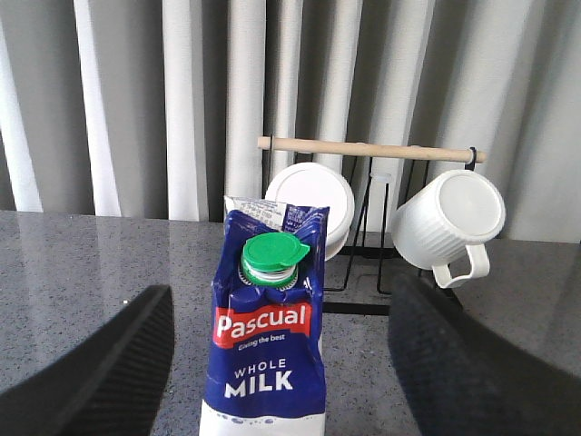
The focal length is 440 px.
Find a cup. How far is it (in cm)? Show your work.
Pixel: (457, 213)
Endpoints: (414, 265), (500, 195)
Span in pixels = √((500 − 414)² + (265 − 195)²) = 111 px
Real span ≈ 11.4 cm
Depth = focal length × real span / span in pixels = 440 × 11.4 / 111 = 45.2 cm
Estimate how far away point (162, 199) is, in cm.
69.3
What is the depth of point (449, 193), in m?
0.429
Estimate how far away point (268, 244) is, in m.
0.231
